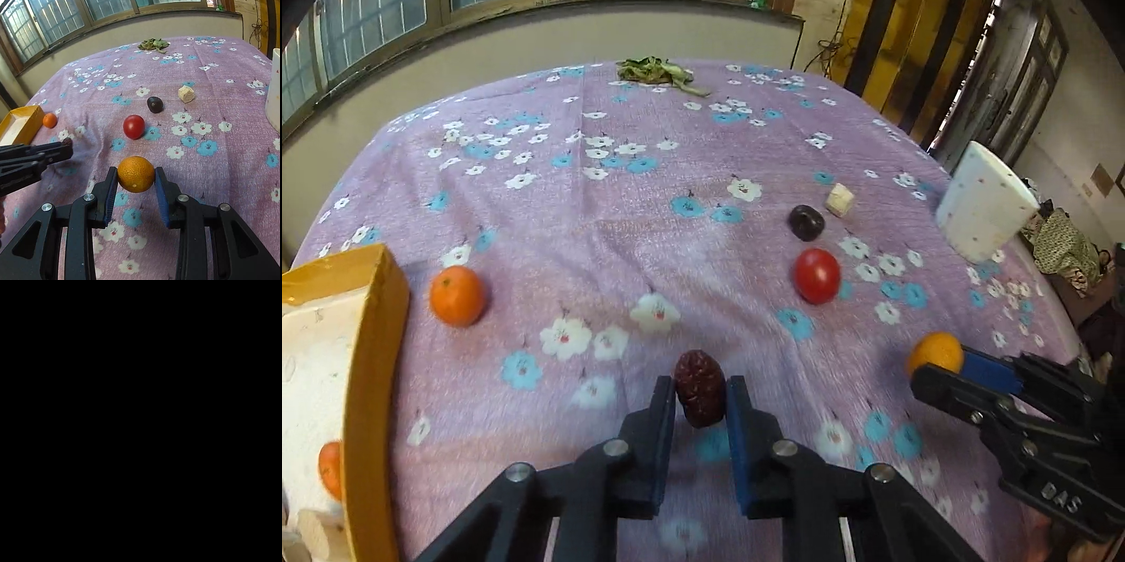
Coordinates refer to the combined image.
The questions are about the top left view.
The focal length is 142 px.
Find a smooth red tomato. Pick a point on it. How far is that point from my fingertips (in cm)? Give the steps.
Where the fingertips would meet: at (135, 173), depth ≈ 12.9 cm
Smooth red tomato: at (134, 126), depth ≈ 17.9 cm
Ahead = object depth − fingertip depth = 17.9 − 12.9 = 5.0 cm
Right of the fingertips ≈ -0.2 cm
Down from the fingertips ≈ -4.6 cm
Distance = √(ahead² + right² + down²) = √(5.0² + (-0.2)² + (-4.6)²) = 6.8 cm
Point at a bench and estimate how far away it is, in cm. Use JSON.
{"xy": [216, 176], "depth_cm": 12.9}
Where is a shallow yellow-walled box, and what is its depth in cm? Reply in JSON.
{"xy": [31, 127], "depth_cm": 27.7}
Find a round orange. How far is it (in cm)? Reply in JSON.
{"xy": [136, 177], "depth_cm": 10.4}
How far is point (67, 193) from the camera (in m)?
0.163
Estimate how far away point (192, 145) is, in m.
0.162
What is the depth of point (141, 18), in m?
0.873
